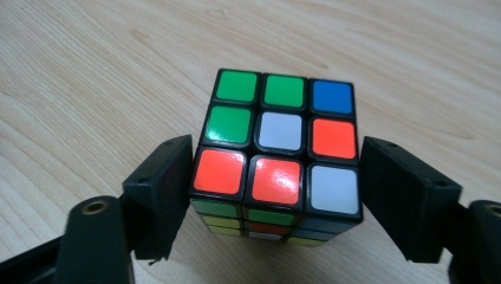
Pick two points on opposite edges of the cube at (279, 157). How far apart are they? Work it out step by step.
Real size: about 4.8 cm
Endpoints: (199, 148), (356, 167)
Size in pixels = sqrt((356 - 199)^2 + (167 - 148)^2) = 158 px
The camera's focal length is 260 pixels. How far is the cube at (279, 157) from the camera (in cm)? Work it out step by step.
Distance from the camera = focal length * real size / size in pixels = 260 * 4.8 / 158 = 7.9 cm
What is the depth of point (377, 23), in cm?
20.7
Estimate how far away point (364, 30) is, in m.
0.20
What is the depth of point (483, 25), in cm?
20.6
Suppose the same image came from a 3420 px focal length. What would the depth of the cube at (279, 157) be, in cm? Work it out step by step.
Distance from the camera = focal length * real size / size in pixels = 3420 * 4.8 / 158 = 103.9 cm
